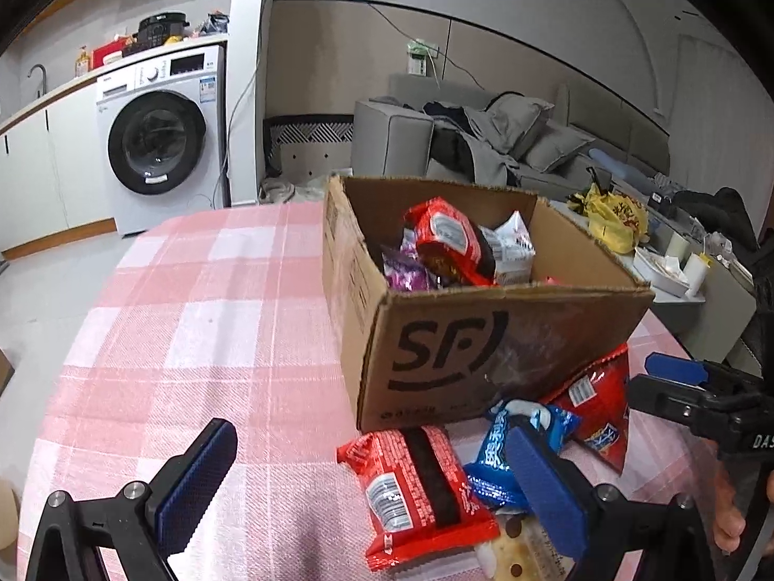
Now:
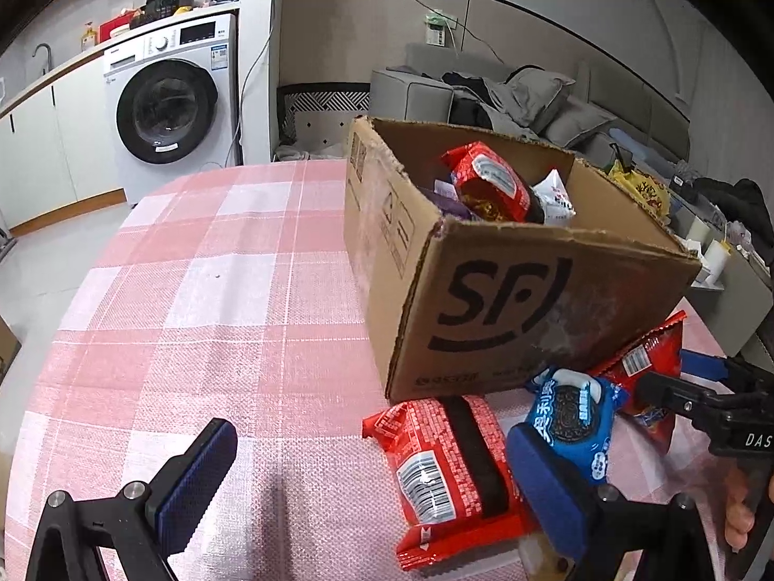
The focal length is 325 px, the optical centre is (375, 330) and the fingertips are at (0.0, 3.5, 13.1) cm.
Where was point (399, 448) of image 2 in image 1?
[367, 471]
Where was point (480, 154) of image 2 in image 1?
[437, 212]
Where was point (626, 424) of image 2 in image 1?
[578, 447]
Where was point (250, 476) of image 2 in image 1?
[243, 496]
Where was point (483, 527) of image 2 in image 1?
[438, 536]
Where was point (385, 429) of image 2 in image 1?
[356, 456]
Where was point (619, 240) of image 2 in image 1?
[555, 289]
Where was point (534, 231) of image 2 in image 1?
[467, 295]
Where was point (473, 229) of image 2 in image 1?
[412, 299]
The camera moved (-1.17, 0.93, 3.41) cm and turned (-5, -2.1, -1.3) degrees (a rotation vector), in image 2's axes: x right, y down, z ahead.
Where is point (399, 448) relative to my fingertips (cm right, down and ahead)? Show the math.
Same point in image 1: (367, 471)
Lens distortion: small
With the camera's turn undone = (367, 471) rotated by (5, 2.1, 1.3) degrees = (376, 438)
Disparity in x = 376 − 399 = -23 px
Pixels from centre = 376 − 375 = 1 px
Depth = (focal length × move right − pixels from centre × move ahead) ÷ disparity = (325 × (-1.17) − 1 × 3.41) ÷ (-23) = (-380.25 − 3.41) ÷ (-23) = -383.66 ÷ (-23) = 16.7 cm
Right of the camera ≈ 1.3 cm
Down from the camera ≈ 6.4 cm
Offset = (right, down, depth) − fingertips = (1.3, 6.4, 16.7) − (0.0, 3.5, 13.1) = (1.3, 2.9, 3.6) cm
Would closing now pinch that exact spot? no
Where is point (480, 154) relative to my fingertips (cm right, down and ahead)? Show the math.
Same point in image 1: (437, 212)
Lens distortion: too large to triangulate
Depth by eye ≈ 19.3 cm
Right of the camera ≈ 7.3 cm
Down from the camera ≈ -12.1 cm
Offset = (right, down, depth) − fingertips = (7.3, -12.1, 19.3) − (0.0, 3.5, 13.1) = (7.3, -15.6, 6.2) cm
Would closing now pinch that exact spot? no
